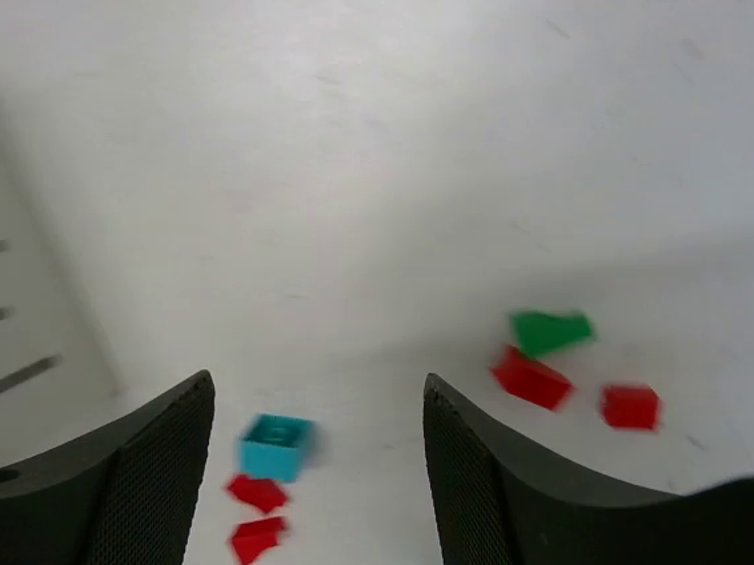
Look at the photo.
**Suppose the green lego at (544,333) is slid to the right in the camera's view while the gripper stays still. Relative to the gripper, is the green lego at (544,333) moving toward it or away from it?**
away from it

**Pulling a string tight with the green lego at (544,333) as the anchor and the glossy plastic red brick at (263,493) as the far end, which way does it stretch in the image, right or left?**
left

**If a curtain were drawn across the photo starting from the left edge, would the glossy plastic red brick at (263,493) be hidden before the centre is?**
yes

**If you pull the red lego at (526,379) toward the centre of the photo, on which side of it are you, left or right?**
left

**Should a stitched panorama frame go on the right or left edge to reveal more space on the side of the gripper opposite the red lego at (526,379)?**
left

